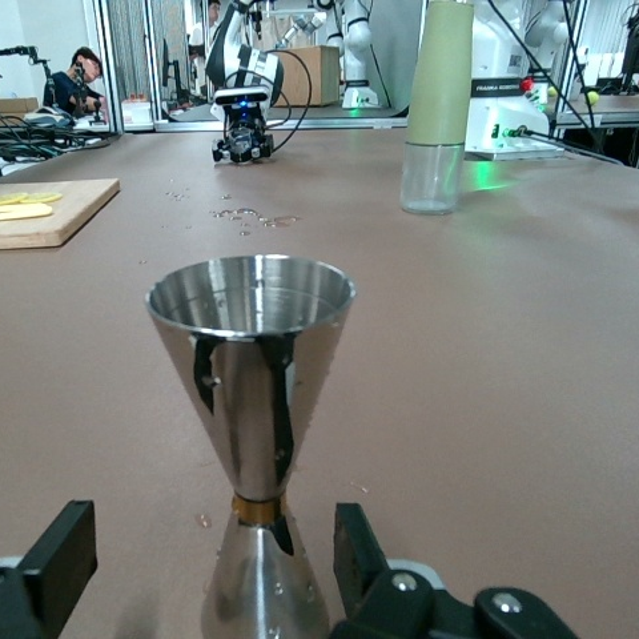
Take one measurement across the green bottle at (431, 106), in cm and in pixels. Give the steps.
Physical size ≈ 6.5 cm
Endpoints: (410, 104), (467, 110)
Size in the image = √((467 - 410)² + (110 - 104)²) = 57 px
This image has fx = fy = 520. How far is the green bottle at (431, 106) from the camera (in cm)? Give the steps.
Depth = focal length · physical size / size in the image = 520 · 6.5 / 57 = 59.3 cm
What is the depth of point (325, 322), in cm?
10.6
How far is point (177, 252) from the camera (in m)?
0.528
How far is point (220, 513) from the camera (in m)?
0.208
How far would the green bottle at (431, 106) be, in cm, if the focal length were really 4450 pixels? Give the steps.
Depth = focal length · physical size / size in the image = 4450 · 6.5 / 57 = 507.5 cm
